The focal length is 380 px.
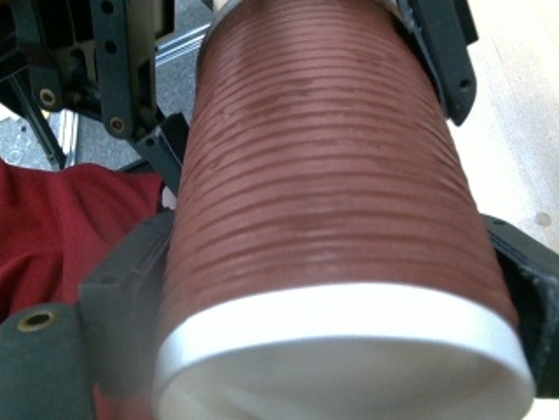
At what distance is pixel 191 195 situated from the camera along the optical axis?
6.9 cm

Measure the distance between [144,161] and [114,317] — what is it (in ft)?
1.398

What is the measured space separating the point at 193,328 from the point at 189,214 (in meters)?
0.022

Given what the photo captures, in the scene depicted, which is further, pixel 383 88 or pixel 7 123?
pixel 7 123

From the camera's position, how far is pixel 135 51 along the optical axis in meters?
0.106

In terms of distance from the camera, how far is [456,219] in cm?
6.0

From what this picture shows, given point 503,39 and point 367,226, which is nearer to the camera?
point 367,226

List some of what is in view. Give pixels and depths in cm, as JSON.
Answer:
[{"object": "cup", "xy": [332, 237], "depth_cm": 5.0}]

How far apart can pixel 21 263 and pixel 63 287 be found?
0.037 meters

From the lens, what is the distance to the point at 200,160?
0.072 meters

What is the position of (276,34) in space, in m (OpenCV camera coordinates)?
(-0.001, -0.036, 0.079)

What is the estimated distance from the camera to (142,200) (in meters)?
0.331

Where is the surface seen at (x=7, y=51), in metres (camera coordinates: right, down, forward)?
(-0.237, -0.138, 0.331)

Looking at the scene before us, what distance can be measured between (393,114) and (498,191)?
0.138 metres

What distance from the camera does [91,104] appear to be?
0.388ft

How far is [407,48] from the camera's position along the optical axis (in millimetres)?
90

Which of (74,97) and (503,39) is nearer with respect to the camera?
(74,97)

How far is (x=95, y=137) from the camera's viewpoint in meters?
1.322
